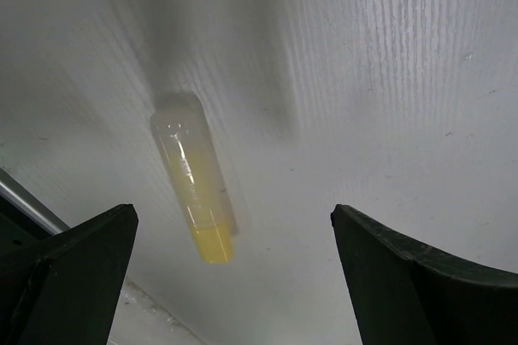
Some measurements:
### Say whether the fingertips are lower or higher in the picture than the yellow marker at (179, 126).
lower

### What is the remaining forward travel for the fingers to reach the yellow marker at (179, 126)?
44 millimetres

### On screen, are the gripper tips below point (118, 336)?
no

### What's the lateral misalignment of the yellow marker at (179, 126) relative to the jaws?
28 millimetres left

